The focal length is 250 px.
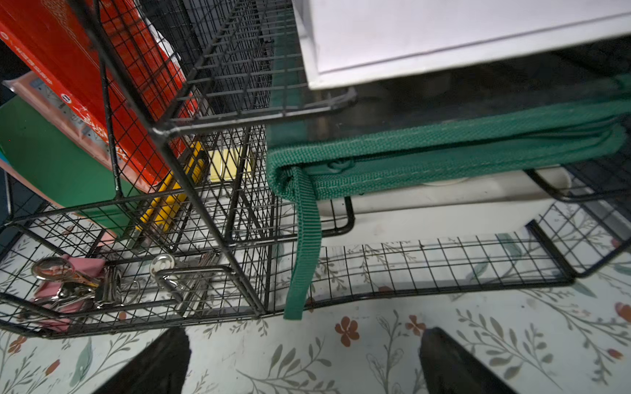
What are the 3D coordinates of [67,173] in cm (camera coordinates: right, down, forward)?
(-21.6, -1.9, 20.6)

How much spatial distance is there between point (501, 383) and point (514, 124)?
9.2cm

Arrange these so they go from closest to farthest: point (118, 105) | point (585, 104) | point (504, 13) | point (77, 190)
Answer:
point (504, 13) → point (585, 104) → point (77, 190) → point (118, 105)

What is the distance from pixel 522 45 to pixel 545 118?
0.043m

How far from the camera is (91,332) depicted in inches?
7.07

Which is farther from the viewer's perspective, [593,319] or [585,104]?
[593,319]

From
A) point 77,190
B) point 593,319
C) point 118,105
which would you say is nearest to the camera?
point 593,319

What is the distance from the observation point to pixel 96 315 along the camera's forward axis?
18.1 cm

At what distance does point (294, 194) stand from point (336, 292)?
0.326 feet

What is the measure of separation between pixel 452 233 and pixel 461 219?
1.8 centimetres

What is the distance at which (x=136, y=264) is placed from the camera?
217 millimetres

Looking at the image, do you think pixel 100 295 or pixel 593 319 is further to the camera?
pixel 100 295

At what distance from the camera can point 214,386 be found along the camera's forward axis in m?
0.153

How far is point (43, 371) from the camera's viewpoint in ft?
0.548

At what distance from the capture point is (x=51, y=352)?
0.572 feet

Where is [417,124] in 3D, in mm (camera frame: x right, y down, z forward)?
(44, -30, 109)

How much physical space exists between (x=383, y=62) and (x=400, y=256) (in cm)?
15.1

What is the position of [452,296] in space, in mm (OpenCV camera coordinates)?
(96, 65, 175)

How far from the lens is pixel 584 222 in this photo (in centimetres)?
19.9

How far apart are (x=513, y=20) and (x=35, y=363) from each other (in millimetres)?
326

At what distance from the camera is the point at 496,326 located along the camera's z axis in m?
0.160

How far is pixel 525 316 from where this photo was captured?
0.162 metres
